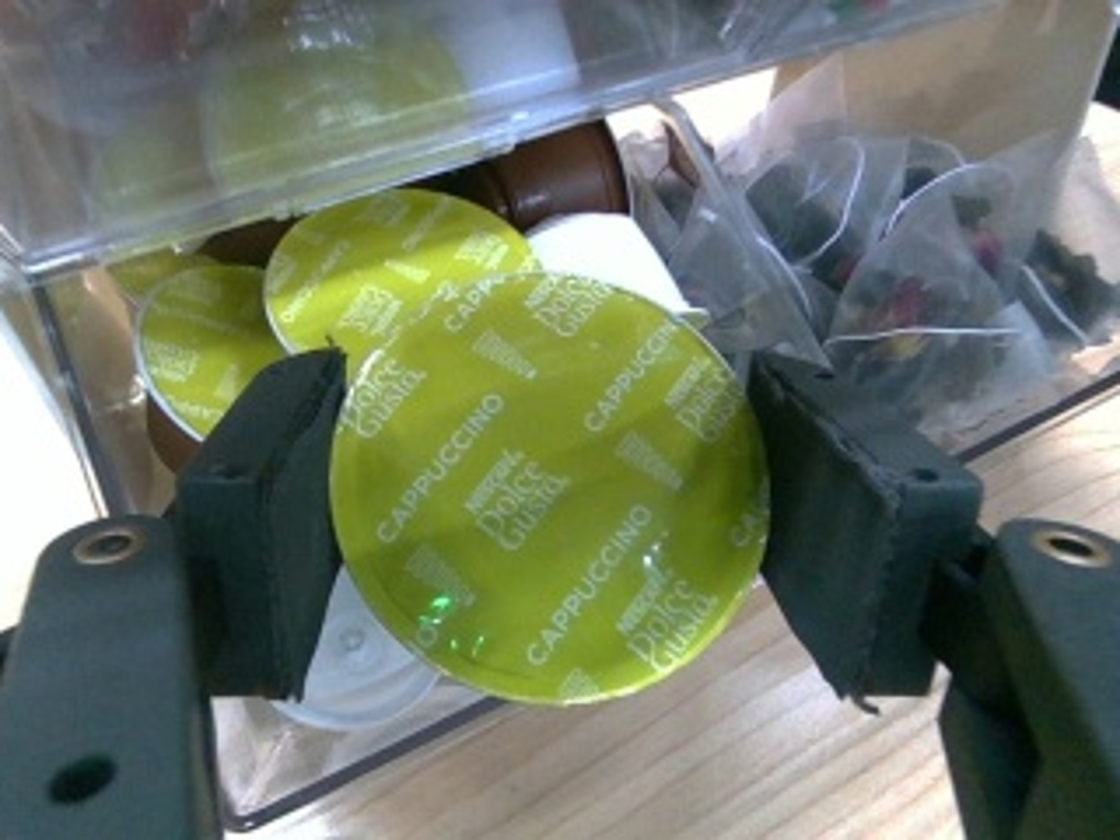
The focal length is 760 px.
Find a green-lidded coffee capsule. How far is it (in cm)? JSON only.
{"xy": [551, 481], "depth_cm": 8.1}
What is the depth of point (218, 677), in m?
0.070
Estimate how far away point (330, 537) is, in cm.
8.4
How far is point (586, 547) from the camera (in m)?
0.079
